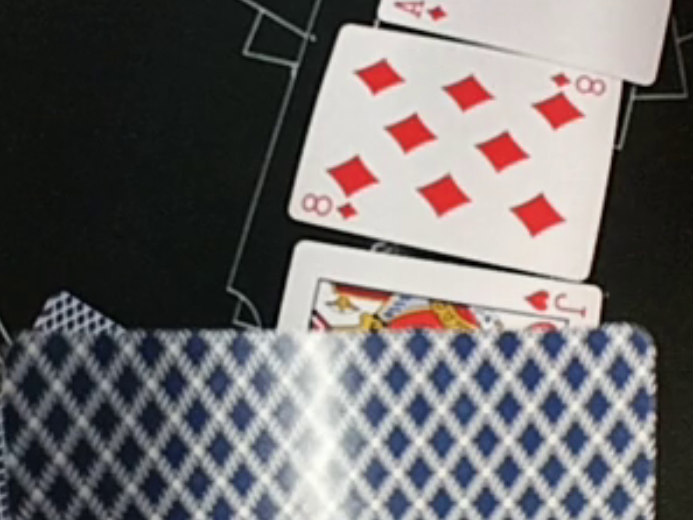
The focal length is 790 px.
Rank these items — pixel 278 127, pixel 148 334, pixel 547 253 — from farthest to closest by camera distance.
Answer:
1. pixel 278 127
2. pixel 547 253
3. pixel 148 334

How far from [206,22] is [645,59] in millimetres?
136

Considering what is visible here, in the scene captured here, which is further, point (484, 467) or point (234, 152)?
point (234, 152)

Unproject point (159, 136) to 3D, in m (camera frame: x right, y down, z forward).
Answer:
(-0.057, -0.037, 0.234)

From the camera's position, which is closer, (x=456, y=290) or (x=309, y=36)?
(x=456, y=290)

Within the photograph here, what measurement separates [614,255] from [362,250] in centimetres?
6.9

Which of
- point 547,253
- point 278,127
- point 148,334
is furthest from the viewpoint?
point 278,127

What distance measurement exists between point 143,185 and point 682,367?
0.535 ft

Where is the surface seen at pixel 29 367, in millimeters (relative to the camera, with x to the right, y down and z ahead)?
(-27, 9, 62)

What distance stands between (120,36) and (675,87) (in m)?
0.17

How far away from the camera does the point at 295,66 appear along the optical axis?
0.755 ft

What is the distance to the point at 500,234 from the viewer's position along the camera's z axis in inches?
8.21

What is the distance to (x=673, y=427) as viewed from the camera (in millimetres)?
191

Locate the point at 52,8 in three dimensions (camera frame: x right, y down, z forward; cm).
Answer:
(-10.4, -8.7, 25.2)

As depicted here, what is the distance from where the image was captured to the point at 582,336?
0.214 feet

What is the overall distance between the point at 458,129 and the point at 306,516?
16.7 cm

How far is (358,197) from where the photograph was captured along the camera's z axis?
0.715 ft

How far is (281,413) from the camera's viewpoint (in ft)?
0.21

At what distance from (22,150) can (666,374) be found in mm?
208

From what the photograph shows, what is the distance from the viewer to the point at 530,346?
65 mm

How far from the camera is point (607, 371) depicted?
6.5cm

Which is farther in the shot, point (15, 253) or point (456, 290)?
point (15, 253)

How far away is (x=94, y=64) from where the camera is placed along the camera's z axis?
0.24 m
